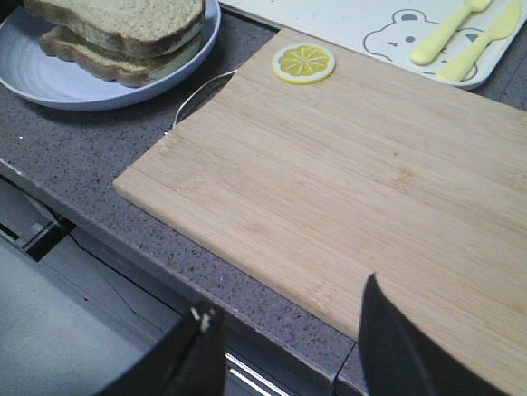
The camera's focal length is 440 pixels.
Input: Annotating this image, I draw a line starting at the bare top bread seen at [131, 27] and ending at the gripper. Does it head right or left? Answer in JSON.
Output: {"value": "right"}
Input: Which side of the image, left or right, is nearer to the plate seen at [46, 81]? Answer in JSON.
Output: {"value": "left"}
Input: If a hook dragged the plate seen at [46, 81] horizontally until it lined up with the picture's centre, would it move right or left? Answer in JSON.
Output: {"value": "right"}
